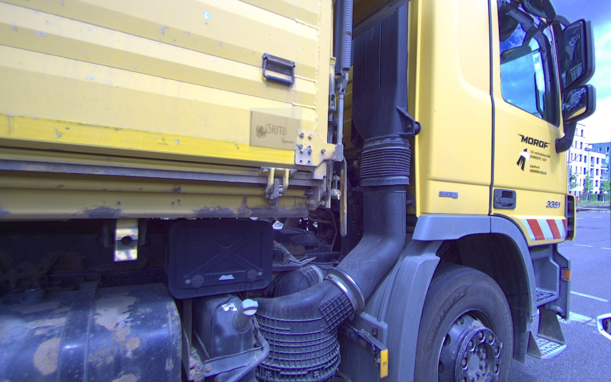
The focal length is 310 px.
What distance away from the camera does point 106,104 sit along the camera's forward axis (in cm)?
115

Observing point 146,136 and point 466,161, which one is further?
point 466,161

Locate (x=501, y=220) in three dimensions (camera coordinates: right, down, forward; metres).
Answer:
(1.18, 0.16, 1.91)

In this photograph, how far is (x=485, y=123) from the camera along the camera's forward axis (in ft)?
5.85

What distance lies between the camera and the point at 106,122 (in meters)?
1.15

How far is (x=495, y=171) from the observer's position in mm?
1886

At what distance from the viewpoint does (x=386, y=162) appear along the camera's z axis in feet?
5.61

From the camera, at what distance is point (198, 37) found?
3.35 ft

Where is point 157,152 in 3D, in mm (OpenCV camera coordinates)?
(-600, -158, 1254)

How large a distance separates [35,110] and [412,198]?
62.9 inches

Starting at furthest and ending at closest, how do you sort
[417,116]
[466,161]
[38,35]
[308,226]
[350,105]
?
[308,226]
[350,105]
[417,116]
[466,161]
[38,35]

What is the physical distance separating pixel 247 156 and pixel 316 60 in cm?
52

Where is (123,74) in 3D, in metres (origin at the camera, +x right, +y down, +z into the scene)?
(-0.69, -0.43, 1.18)

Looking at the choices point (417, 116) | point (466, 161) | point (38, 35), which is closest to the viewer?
point (38, 35)

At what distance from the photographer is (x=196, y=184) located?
105cm

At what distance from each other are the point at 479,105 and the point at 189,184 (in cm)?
157

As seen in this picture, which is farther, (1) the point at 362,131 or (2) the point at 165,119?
(1) the point at 362,131

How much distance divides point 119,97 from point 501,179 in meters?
2.08

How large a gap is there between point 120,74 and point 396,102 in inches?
50.1

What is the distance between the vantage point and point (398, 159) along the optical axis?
1.70 m

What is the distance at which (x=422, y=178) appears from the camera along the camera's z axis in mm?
1664

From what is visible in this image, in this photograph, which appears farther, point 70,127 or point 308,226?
point 308,226

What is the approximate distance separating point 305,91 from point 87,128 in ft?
2.62
